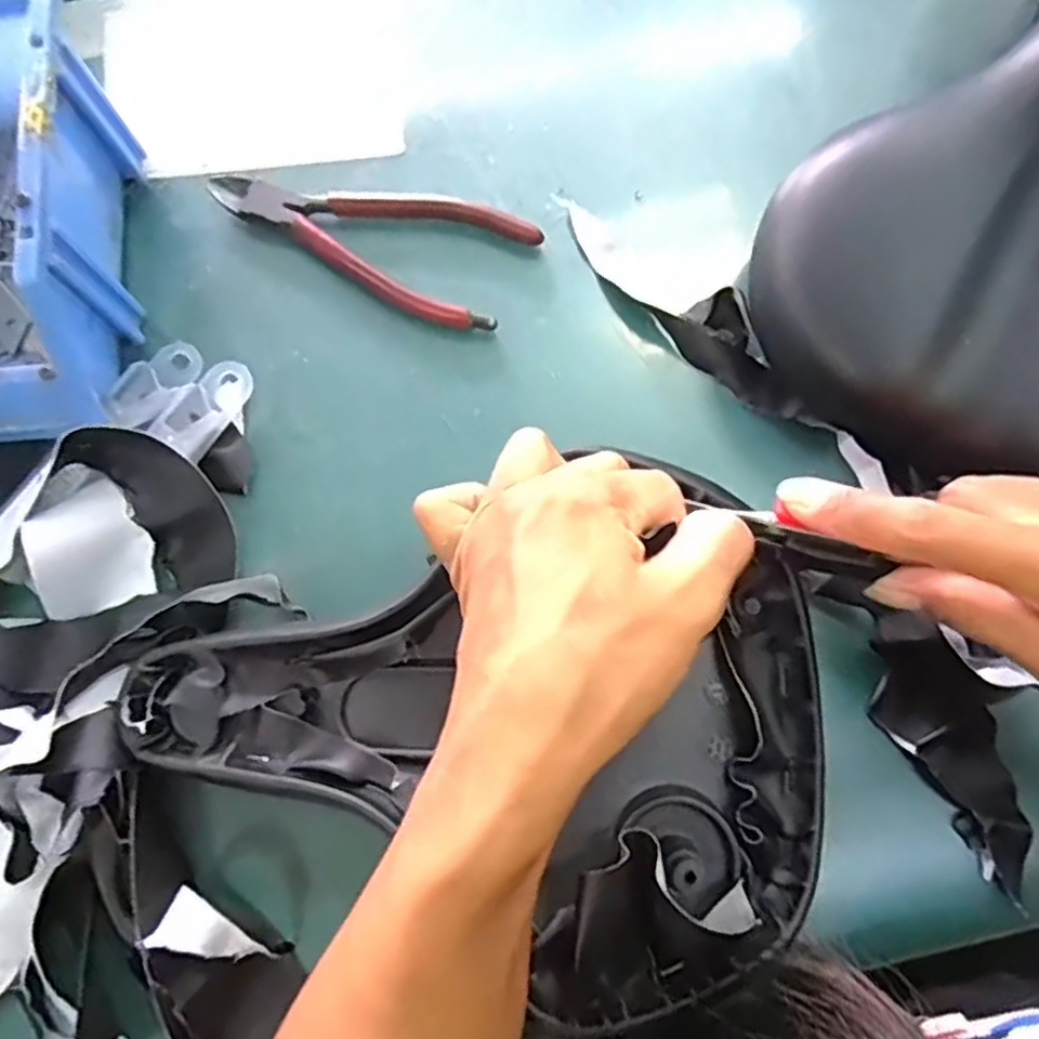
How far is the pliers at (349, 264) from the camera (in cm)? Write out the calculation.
Opposite edges: (208, 180), (544, 237)
Physical span across the line of sight ~ 16.4 cm
Apparent span = sqrt((544 - 208)**2 + (237 - 180)**2) = 341 px
Focal length ~ 730 px
Distance = focal length * physical span / apparent span = 730 * 16.4 / 341 = 35.1 cm
